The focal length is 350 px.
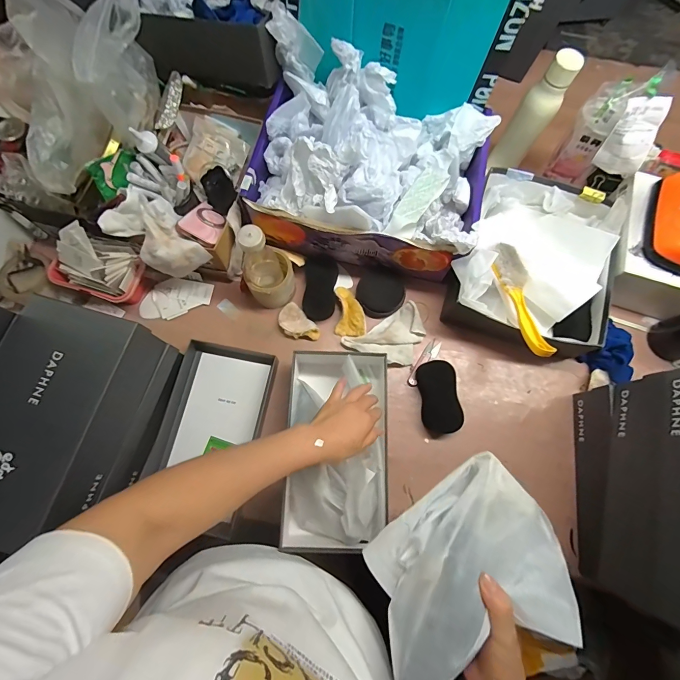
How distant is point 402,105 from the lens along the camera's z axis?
64.1 centimetres

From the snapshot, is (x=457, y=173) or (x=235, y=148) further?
(x=235, y=148)

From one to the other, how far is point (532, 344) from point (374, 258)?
31.3cm

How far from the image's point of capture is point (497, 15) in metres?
0.504

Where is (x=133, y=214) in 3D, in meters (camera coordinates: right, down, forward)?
(-0.357, -0.217, 0.608)

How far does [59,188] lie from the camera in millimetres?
612

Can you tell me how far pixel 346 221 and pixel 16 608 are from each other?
1.820 feet

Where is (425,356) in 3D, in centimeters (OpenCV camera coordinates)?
(16.4, 3.1, 67.6)

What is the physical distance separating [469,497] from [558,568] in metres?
0.107

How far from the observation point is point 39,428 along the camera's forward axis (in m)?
0.447

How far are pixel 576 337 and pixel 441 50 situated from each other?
53.5cm

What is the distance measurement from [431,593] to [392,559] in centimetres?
5.1

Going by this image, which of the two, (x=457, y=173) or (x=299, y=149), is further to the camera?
(x=457, y=173)

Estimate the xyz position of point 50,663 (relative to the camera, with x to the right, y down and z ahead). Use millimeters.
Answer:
(-156, 174, 190)

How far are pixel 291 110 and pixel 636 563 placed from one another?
0.814 metres

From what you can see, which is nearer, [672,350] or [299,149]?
[299,149]

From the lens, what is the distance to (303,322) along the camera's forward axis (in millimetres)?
667

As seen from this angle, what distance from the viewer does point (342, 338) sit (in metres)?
0.667

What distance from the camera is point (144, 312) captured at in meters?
0.687

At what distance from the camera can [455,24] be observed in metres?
0.527

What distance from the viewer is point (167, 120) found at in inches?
26.59
